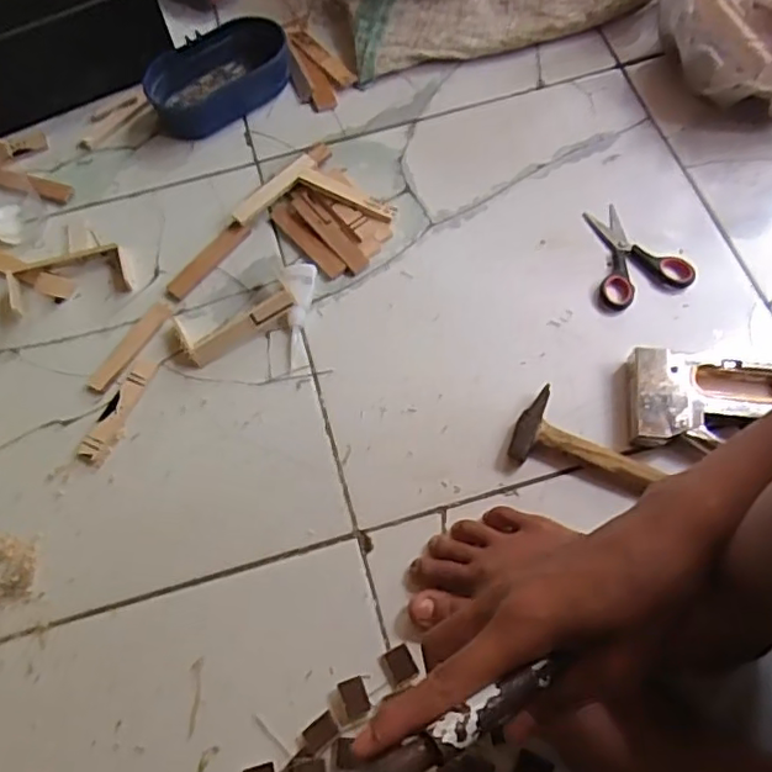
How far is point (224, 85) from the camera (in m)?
0.70
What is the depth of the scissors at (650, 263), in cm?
63.2
